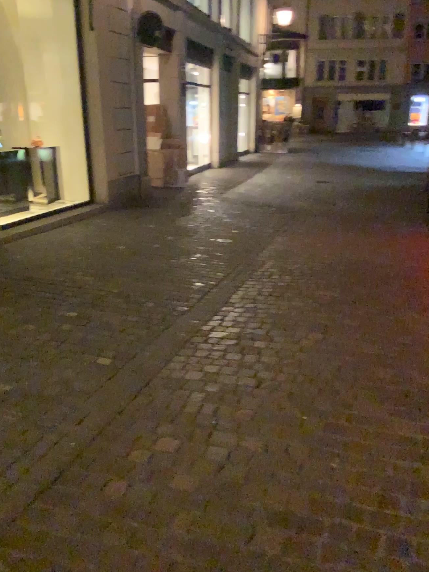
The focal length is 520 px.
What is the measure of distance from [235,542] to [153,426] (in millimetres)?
866

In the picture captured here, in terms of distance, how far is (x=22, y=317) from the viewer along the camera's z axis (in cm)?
397

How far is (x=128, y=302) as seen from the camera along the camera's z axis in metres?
4.34

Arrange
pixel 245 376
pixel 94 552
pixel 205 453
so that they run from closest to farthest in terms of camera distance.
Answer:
pixel 94 552 → pixel 205 453 → pixel 245 376

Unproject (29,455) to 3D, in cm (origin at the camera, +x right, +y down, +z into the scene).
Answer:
(-84, 77, 239)

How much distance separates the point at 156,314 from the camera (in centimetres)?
409

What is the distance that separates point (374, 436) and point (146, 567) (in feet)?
3.98

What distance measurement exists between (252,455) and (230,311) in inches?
73.2

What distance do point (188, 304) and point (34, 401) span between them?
1706mm

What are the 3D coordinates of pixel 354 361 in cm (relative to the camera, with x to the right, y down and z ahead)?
(85, 46, 319)

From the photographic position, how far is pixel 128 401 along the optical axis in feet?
9.31

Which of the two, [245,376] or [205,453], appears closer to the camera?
[205,453]

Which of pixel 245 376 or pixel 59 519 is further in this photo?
pixel 245 376

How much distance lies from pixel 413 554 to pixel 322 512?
1.09 ft

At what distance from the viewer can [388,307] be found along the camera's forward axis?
13.5ft

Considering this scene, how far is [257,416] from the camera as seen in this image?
2631 mm

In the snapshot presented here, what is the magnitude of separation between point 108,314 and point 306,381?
1770 millimetres

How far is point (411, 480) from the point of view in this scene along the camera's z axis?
214cm

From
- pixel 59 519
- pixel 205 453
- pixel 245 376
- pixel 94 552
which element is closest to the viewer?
pixel 94 552

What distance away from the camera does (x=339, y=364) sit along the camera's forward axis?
10.4 feet

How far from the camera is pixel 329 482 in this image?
6.97ft

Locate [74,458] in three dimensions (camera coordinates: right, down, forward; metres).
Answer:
(-0.63, 0.77, 2.36)
